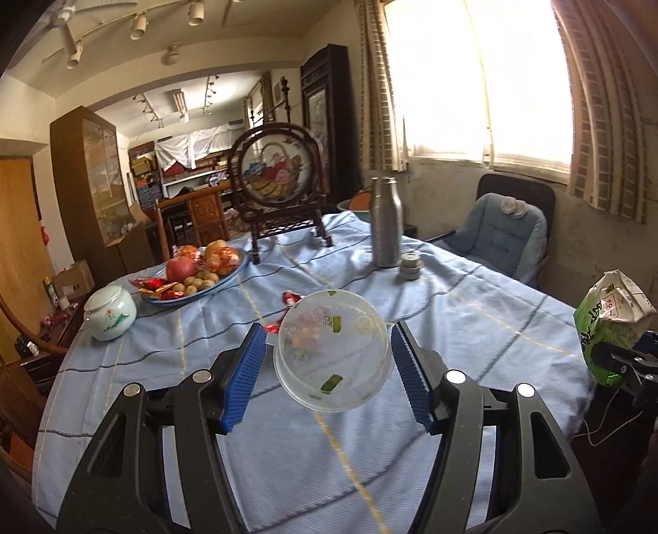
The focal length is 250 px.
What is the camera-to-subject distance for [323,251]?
670 mm

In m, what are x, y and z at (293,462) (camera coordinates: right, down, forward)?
(-0.036, 0.194, 0.188)

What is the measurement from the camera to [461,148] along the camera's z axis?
109.0 centimetres

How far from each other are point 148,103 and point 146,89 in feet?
4.345

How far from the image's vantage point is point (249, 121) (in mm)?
3979

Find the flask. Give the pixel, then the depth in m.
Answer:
(386, 222), 0.511 m

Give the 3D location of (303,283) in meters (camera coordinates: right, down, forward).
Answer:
(-0.055, 0.040, 0.523)

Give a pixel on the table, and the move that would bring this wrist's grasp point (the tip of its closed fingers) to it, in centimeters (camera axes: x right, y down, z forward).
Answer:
(452, 312), offset (19.9, 4.4, 24.0)

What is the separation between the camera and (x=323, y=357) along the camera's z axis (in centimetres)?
10.2

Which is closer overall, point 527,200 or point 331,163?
point 527,200

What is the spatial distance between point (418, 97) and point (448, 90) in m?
0.228

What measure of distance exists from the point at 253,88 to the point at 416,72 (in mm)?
3353

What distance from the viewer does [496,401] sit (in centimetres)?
6.2

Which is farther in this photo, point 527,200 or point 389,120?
point 389,120

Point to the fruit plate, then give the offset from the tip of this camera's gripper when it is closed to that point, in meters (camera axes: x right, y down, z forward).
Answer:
[230, 271], offset (-0.236, -0.017, 0.440)

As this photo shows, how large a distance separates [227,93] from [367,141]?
10.839 feet

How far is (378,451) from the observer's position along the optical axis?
0.192m

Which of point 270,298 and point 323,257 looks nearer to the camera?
point 270,298

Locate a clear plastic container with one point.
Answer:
(333,353)

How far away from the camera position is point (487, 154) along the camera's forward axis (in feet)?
3.123

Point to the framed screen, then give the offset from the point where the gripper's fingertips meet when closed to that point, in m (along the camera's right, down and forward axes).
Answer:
[279, 172], offset (-0.134, -0.280, 0.513)

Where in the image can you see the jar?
(110,313)

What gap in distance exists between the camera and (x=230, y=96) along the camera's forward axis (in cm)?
336.9
